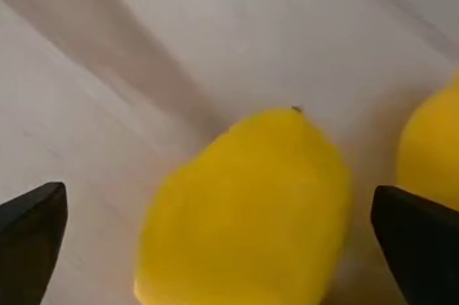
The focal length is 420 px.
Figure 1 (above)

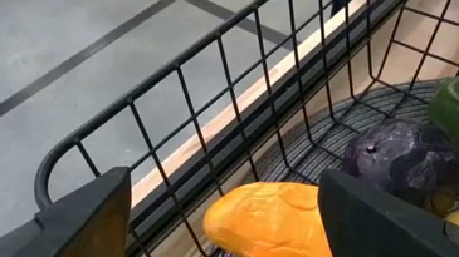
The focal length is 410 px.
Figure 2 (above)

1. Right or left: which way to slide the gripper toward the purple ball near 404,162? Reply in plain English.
Pretty sure it's right.
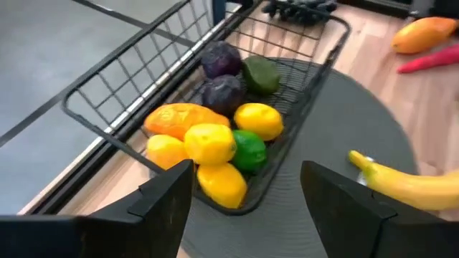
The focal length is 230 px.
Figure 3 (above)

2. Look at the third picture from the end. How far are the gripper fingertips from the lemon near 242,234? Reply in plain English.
That's about 1.4 cm.
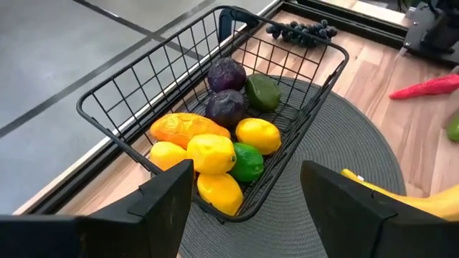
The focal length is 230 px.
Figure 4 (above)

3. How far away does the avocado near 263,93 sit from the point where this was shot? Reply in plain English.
It's 39.2 cm away.
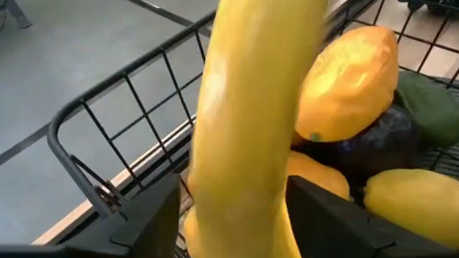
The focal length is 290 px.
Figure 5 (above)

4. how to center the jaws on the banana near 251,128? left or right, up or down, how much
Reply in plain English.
Slide 0.2 cm to the right and 2.8 cm up.
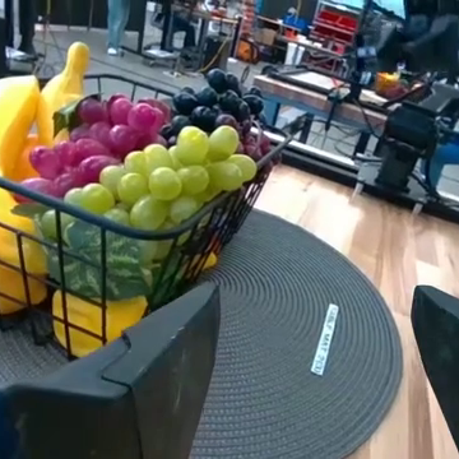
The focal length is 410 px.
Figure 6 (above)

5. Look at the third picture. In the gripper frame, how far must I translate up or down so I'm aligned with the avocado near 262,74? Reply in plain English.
Go 1.3 cm up.
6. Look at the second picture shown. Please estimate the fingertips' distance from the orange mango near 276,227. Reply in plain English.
About 11.1 cm straight-line.
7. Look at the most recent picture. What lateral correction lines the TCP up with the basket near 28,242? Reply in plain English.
I'd say 15.4 cm to the left.
